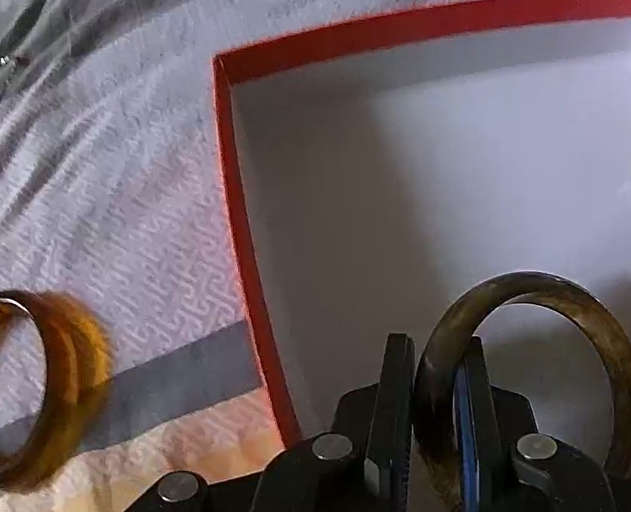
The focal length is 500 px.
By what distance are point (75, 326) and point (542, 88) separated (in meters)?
0.208

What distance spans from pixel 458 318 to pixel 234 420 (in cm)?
7.6

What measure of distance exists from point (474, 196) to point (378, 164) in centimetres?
3.7

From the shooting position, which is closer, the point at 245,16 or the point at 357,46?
the point at 357,46

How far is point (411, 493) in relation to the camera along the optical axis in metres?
0.128

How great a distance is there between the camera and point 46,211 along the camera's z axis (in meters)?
0.194

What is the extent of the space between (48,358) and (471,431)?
0.459ft

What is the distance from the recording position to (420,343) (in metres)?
0.148

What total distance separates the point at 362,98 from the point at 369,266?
70 mm

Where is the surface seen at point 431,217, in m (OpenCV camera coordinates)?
(0.039, -0.013, 0.166)

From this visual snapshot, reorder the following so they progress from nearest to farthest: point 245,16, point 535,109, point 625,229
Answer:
point 625,229, point 535,109, point 245,16

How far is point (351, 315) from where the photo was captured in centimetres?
15.5

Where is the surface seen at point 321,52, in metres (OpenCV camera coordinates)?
(0.000, -0.072, 0.167)

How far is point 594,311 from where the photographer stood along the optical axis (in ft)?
0.381

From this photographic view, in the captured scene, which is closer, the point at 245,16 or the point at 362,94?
the point at 362,94

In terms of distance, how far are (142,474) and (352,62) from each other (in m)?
0.157

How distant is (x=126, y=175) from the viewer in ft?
0.642

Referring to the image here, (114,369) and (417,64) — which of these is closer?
(114,369)

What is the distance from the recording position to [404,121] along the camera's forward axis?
0.185 m

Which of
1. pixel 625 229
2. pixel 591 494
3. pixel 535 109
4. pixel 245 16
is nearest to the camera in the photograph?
pixel 591 494

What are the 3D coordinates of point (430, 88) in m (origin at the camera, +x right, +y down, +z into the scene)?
(0.045, -0.068, 0.189)

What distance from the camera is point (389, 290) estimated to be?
15.7 centimetres

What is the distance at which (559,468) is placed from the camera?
0.215 feet
